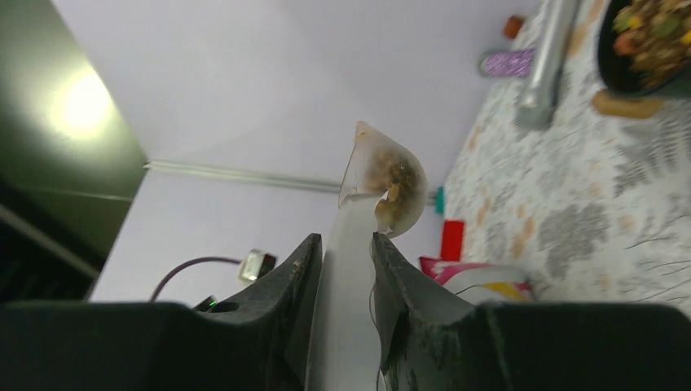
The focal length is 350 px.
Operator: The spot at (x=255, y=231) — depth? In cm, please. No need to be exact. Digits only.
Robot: 104
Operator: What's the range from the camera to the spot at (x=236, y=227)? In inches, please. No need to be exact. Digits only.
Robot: 41
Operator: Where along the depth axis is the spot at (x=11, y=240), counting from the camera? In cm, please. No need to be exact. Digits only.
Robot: 183
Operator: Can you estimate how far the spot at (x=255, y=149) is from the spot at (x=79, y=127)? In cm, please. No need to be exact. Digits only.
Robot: 66
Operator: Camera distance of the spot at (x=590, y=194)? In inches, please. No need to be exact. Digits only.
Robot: 15
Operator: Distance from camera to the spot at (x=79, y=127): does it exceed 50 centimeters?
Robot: yes
